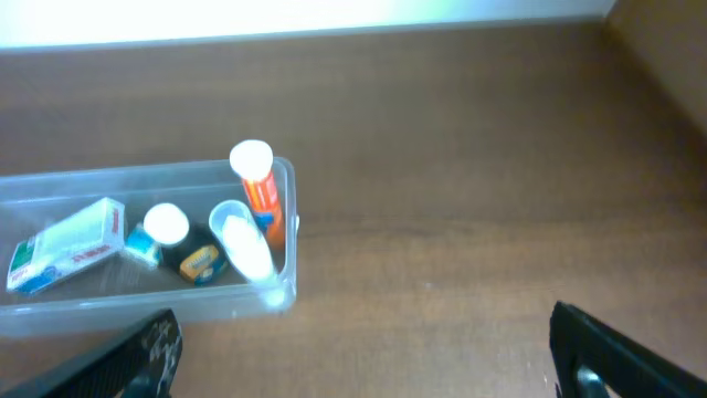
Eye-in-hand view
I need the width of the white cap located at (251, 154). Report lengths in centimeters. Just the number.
3.4
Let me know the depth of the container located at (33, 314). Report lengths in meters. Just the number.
0.312
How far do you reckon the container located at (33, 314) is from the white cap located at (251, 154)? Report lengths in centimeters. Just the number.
24.1
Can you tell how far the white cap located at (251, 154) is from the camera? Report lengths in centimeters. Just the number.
29.6
